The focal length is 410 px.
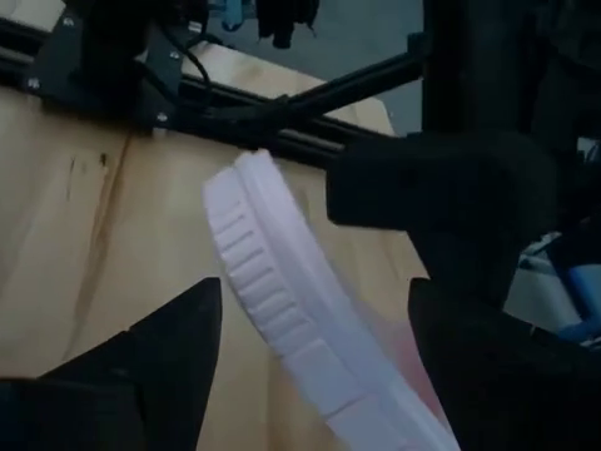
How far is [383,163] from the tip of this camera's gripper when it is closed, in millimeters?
43

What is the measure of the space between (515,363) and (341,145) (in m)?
0.451

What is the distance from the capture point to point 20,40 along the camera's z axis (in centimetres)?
37.1

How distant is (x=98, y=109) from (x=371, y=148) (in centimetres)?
31.9

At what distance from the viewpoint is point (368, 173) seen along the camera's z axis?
0.120 metres

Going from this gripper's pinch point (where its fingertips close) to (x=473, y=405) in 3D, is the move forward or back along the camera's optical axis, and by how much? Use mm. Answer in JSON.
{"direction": "back", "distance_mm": 30}

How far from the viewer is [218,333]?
100 millimetres

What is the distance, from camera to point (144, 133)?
15.35 inches

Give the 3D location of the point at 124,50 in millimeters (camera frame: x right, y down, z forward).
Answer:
(-155, -154, 349)

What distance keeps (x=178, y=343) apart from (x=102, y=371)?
1.6 cm

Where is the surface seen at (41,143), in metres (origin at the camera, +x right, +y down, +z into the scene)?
(-0.220, -0.070, 0.332)

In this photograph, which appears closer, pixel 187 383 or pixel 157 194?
pixel 187 383

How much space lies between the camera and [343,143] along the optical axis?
1.657 feet

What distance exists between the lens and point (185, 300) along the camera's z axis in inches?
3.50

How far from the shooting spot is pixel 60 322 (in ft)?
0.839

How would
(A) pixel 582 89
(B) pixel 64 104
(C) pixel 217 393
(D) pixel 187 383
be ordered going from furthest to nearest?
(B) pixel 64 104 → (C) pixel 217 393 → (A) pixel 582 89 → (D) pixel 187 383

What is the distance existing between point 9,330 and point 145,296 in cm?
8.6

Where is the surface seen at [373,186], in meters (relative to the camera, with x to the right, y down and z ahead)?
(0.021, -0.012, 0.121)

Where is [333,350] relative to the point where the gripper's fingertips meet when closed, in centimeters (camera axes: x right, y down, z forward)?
(0.4, 1.3, -0.1)

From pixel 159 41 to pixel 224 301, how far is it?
291 millimetres

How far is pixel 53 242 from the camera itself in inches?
11.26

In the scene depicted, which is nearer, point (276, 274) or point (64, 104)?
point (276, 274)

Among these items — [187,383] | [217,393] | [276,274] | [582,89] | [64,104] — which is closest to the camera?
[187,383]

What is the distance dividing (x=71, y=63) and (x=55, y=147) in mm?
87

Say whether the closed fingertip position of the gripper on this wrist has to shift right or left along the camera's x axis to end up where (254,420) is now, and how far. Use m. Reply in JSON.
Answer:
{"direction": "left", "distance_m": 0.036}

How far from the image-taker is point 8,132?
325 millimetres
